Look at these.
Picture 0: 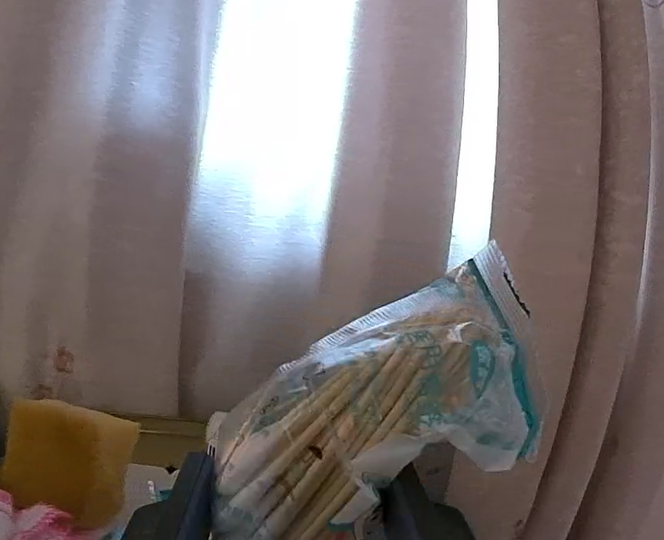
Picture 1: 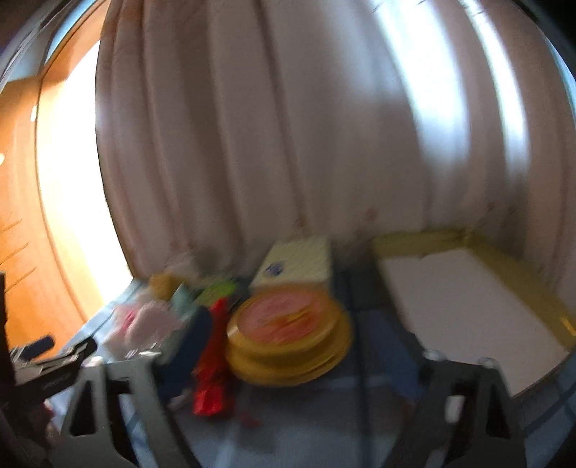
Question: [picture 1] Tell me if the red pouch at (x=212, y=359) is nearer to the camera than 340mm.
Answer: yes

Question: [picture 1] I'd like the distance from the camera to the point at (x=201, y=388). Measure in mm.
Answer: roughly 155mm

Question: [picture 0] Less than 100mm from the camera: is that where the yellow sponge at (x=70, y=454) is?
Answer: no

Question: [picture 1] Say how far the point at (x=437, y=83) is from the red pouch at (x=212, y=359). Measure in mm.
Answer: roughly 446mm

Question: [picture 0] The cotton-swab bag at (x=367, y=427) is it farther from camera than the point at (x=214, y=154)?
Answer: no

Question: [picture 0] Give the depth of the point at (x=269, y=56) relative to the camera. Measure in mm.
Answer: roughly 321mm

